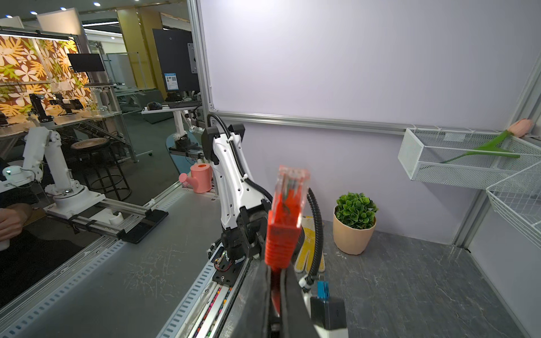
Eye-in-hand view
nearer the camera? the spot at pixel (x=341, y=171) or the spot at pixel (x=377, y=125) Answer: the spot at pixel (x=377, y=125)
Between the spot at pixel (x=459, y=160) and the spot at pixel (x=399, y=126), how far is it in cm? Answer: 18.9 centimeters
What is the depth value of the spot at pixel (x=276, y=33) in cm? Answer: 63.6 centimeters
